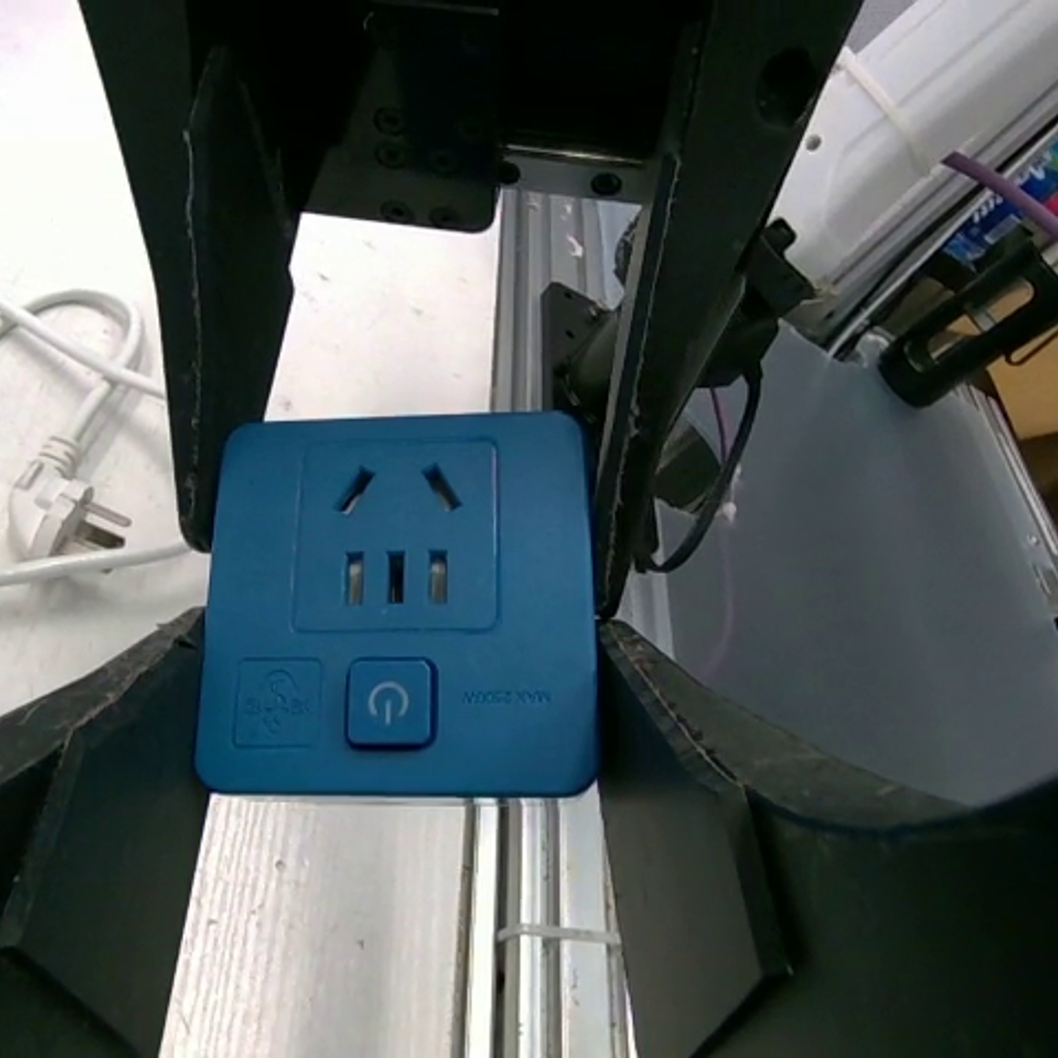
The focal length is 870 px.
[request] Estimate the blue cube plug's real width, not how big it looks in the image.
[reply] 5.8 cm
